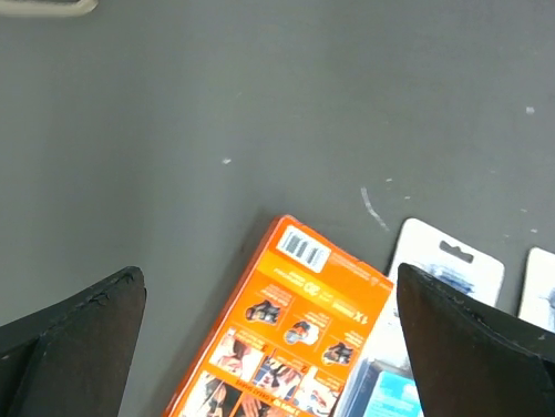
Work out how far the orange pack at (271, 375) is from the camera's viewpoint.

28.5 cm.

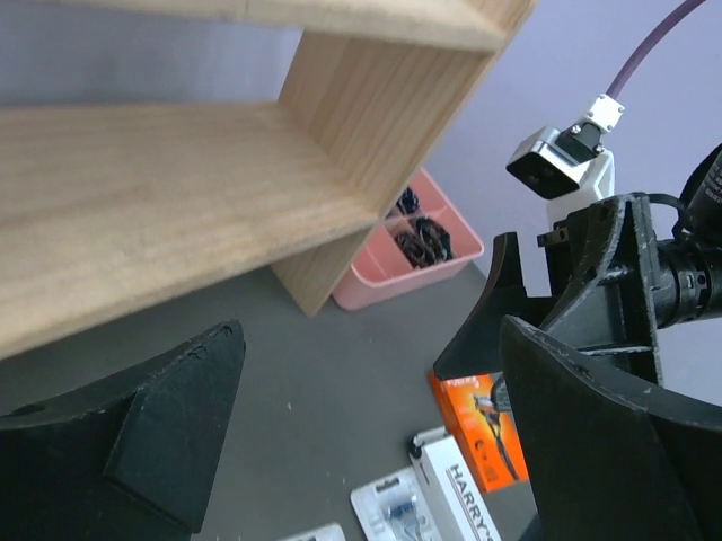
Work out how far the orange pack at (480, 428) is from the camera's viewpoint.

61.9 cm.

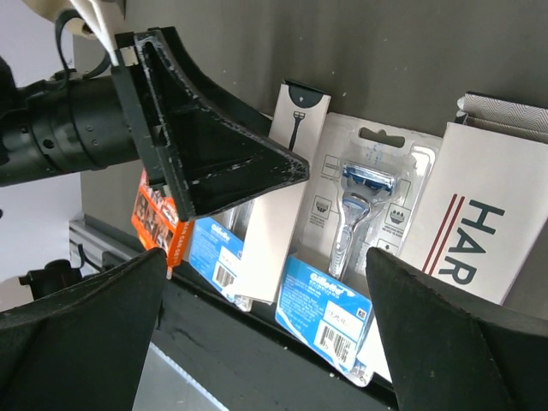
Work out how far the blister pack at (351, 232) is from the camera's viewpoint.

25.5 cm.

